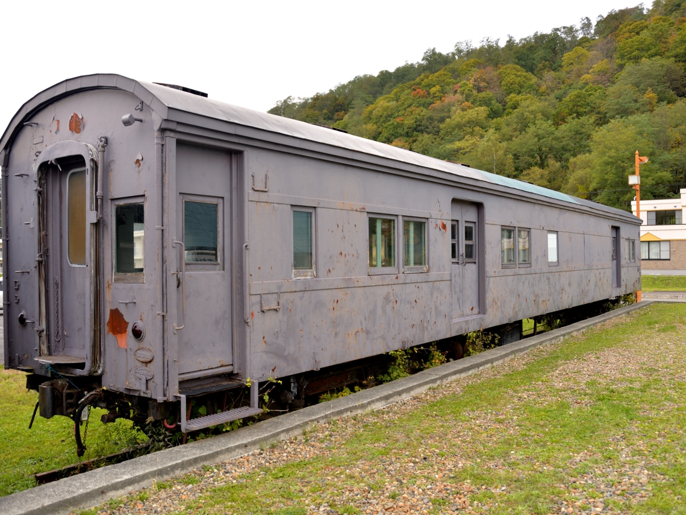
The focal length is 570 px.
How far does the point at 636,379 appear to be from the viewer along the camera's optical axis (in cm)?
782

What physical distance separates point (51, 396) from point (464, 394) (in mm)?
4706

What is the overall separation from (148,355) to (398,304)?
382 cm

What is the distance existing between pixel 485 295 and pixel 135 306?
269 inches

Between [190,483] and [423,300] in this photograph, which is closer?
[190,483]

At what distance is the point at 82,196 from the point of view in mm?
5581

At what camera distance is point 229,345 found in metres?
5.50

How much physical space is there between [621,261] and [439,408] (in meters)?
15.2

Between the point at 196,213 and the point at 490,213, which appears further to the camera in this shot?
the point at 490,213

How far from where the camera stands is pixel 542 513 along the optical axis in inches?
149

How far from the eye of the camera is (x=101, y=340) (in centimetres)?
523

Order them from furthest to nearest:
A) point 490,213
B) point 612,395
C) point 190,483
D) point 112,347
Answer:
point 490,213
point 612,395
point 112,347
point 190,483

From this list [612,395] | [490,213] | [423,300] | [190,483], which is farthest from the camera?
[490,213]

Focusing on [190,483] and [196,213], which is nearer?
[190,483]

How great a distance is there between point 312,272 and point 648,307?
16.7 meters

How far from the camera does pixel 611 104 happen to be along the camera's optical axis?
77.5 meters

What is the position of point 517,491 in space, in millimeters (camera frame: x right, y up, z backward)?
(1267, -1697, -4128)

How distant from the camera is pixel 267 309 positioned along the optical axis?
5724 millimetres

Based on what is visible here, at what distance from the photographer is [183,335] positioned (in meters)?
5.07

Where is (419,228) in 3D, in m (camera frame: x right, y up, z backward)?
(1.13, 0.43, -8.42)

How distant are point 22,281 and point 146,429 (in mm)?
2144

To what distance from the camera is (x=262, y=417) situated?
6254 mm

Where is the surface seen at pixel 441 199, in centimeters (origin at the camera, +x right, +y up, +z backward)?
(154, 90, -894)
